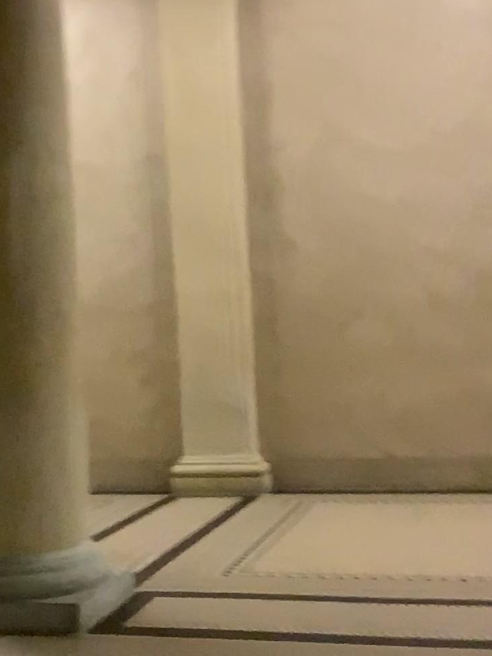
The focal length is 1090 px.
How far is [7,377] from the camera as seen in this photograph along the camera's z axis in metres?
4.46

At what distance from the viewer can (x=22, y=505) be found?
14.6ft

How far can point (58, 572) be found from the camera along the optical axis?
446 centimetres

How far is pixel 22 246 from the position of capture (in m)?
4.45

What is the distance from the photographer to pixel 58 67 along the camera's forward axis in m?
4.57

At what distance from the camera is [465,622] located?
4.31 m

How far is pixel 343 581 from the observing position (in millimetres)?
4833
